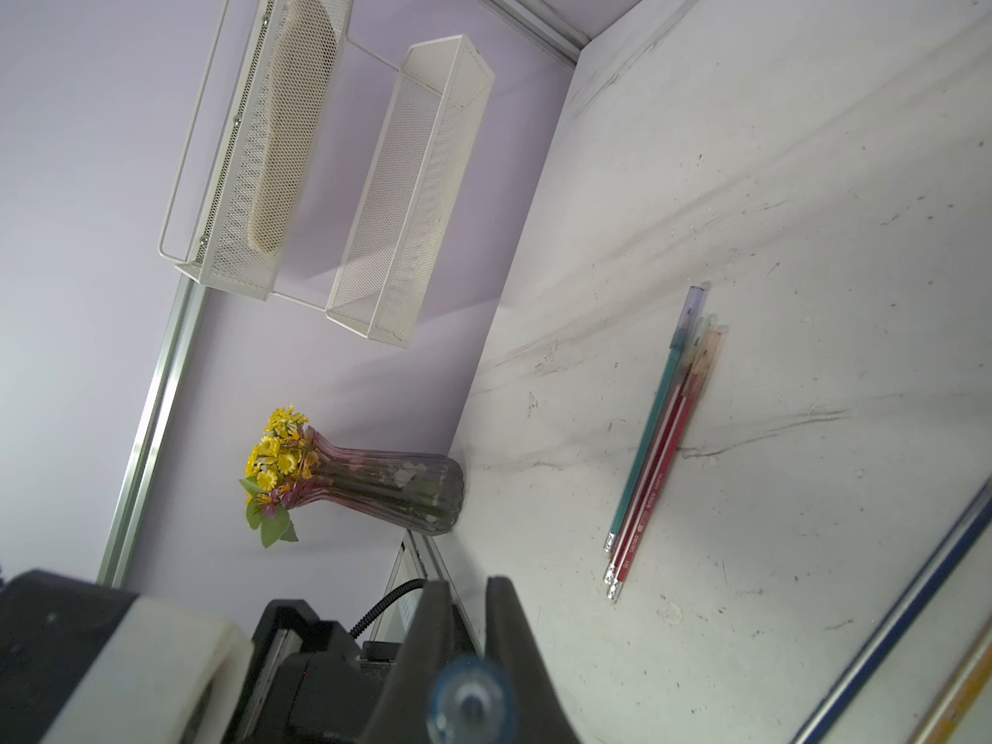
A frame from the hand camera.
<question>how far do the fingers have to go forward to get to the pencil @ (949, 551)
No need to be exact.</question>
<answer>Still 6 cm.</answer>
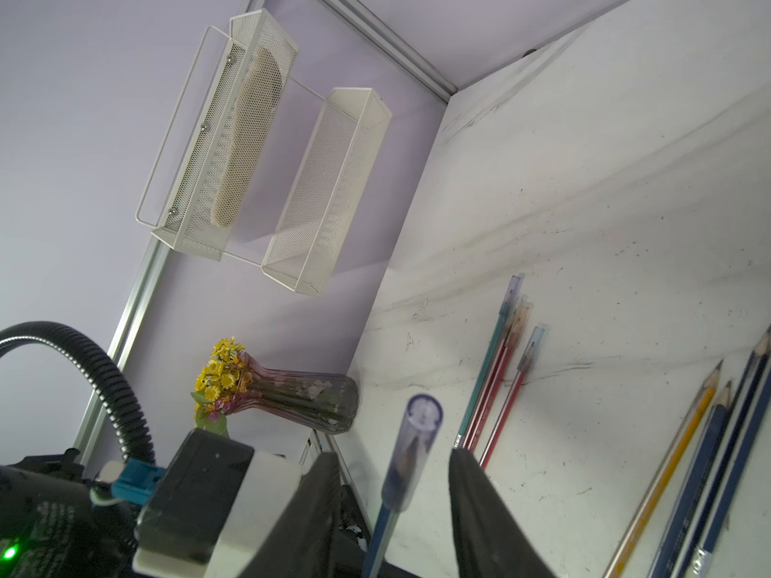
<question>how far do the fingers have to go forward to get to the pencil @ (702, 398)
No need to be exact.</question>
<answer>Still 10 cm.</answer>
